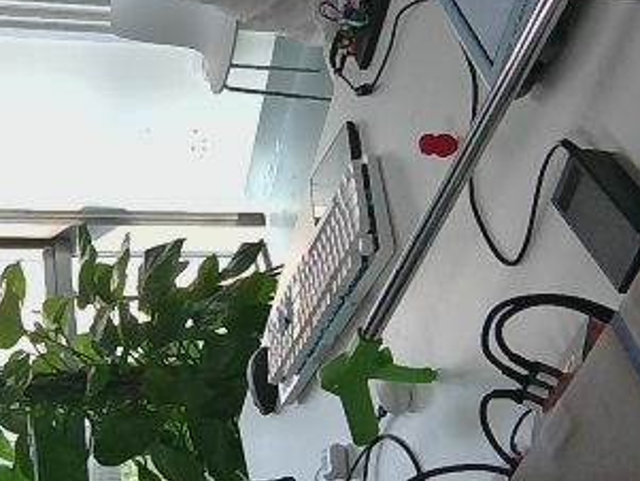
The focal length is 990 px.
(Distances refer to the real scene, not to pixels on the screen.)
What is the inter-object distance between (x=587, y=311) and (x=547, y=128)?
19.4 cm

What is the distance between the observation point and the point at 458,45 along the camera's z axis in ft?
3.11

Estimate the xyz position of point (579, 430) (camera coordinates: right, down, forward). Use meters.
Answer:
(0.157, 0.116, 0.615)

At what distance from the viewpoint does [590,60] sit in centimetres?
74.6

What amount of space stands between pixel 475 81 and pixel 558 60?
0.430ft

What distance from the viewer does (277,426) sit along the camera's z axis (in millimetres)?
1504

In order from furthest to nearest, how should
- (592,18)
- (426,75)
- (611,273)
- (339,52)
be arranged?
(339,52) > (426,75) > (592,18) > (611,273)

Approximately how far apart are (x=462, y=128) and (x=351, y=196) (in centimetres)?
22.6

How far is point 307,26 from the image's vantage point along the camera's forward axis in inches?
60.43

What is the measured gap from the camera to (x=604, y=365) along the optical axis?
0.59 m

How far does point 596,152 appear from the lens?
0.71 metres

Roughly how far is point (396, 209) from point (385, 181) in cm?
4.3

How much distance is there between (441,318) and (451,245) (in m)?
0.07

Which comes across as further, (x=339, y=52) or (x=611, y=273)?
(x=339, y=52)

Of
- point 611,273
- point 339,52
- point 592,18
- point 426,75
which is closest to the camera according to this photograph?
point 611,273

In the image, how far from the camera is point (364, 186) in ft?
3.66

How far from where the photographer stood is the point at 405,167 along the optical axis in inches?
41.37

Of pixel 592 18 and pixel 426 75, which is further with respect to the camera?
pixel 426 75

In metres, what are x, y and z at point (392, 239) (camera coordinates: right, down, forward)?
(0.077, -0.001, 1.073)

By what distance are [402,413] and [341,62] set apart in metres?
0.43

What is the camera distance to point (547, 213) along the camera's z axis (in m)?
0.80

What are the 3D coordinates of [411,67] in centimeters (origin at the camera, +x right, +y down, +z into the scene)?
(9.3, -17.8, 104.2)
